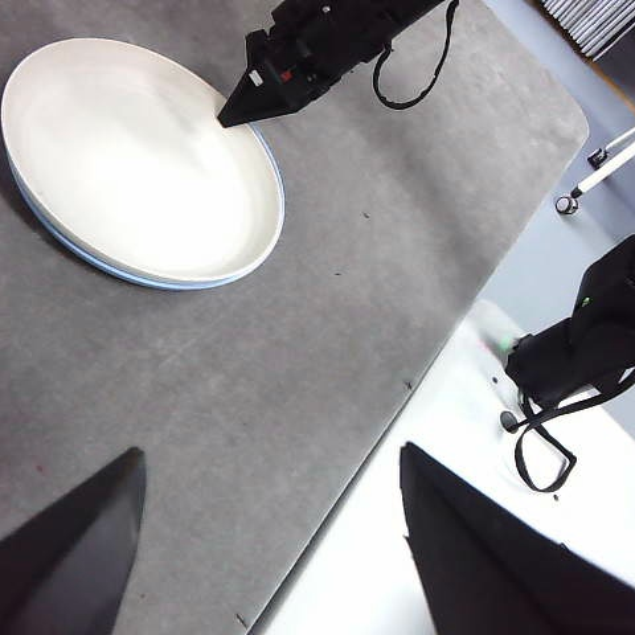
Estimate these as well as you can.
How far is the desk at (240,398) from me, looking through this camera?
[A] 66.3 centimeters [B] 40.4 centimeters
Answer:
B
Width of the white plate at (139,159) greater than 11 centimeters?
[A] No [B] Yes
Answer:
B
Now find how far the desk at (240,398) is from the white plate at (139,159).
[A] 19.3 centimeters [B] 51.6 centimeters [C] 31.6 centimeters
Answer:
A
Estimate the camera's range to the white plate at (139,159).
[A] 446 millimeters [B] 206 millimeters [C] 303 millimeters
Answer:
A
